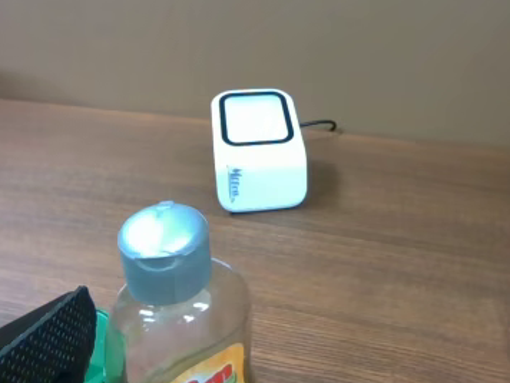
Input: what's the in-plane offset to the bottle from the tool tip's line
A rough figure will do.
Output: Left by 5 centimetres and down by 6 centimetres.
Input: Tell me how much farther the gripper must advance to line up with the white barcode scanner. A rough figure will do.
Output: 35 centimetres.
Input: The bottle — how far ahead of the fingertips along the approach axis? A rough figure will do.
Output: 5 centimetres.
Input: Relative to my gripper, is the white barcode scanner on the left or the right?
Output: Left.
